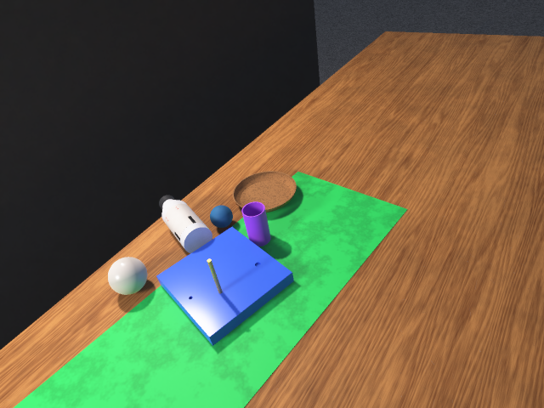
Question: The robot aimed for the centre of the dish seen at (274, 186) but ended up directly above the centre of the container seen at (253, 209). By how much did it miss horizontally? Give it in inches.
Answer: 4.4 inches

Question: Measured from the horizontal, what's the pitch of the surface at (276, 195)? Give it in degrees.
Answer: 0°

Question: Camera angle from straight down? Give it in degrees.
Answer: 52°

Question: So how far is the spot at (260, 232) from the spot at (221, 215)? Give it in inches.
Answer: 3.3 inches

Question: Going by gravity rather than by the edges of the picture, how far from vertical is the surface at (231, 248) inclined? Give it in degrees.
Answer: 90°

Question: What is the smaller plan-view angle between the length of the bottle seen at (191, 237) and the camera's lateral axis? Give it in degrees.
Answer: 56°

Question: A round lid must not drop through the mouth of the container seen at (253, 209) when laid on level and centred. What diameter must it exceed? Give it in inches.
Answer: 1.3 inches

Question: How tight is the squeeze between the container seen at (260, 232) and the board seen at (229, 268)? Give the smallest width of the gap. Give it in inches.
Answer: 0.2 inches

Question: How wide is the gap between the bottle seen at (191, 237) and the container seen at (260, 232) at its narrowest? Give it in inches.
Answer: 2.3 inches

